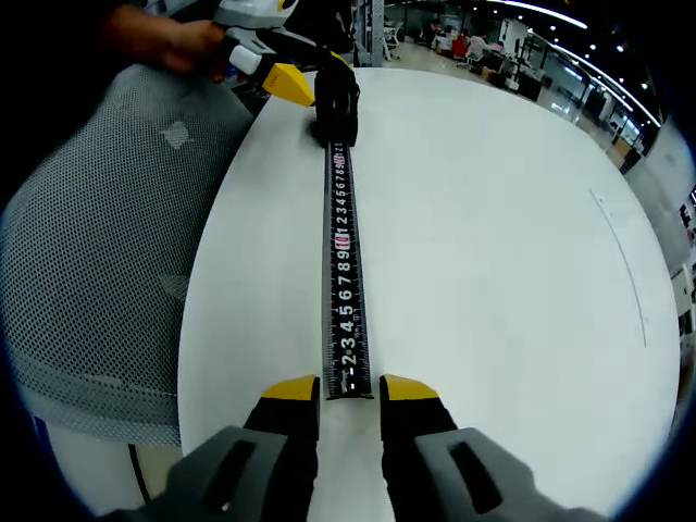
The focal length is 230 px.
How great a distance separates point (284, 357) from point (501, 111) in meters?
0.564

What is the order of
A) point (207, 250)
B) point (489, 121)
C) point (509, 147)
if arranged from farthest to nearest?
1. point (489, 121)
2. point (509, 147)
3. point (207, 250)

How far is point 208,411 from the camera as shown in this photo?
11.6 centimetres

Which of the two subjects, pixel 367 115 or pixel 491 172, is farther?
pixel 367 115

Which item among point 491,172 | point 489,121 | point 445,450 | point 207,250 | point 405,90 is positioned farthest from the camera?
point 405,90

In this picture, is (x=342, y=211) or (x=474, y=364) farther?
(x=342, y=211)

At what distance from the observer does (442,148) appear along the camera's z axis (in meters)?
0.233

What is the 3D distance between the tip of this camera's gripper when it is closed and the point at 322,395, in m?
0.027

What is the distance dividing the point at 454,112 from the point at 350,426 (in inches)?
16.95

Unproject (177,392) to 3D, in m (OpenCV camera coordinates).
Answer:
(-0.143, 0.102, 0.128)

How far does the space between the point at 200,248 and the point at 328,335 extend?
0.474ft

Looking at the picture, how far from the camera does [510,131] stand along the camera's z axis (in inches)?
10.99

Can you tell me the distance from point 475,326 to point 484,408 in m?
0.060

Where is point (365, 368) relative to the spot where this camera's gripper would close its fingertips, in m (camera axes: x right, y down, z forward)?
(0.004, -0.006, -0.005)

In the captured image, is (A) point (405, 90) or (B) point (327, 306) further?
(A) point (405, 90)

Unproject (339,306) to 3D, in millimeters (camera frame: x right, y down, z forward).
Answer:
(-7, 23, 138)

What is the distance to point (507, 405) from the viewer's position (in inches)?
4.47

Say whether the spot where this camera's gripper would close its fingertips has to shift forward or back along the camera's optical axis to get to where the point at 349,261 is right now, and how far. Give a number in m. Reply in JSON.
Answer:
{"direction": "forward", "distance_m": 0.028}

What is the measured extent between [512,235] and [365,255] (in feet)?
0.467

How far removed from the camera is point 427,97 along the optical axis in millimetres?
316

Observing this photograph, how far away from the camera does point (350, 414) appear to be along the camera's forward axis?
0.120 metres

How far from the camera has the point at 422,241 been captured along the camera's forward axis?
0.173 metres

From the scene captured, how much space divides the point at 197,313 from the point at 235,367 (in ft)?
0.182

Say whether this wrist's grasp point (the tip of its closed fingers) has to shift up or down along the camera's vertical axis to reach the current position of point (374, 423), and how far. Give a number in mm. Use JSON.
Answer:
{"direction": "down", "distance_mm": 33}

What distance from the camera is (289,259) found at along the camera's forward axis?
0.169 meters

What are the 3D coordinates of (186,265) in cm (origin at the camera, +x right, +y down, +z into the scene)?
(-16.5, -0.3, 18.8)

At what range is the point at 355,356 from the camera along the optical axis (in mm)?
124
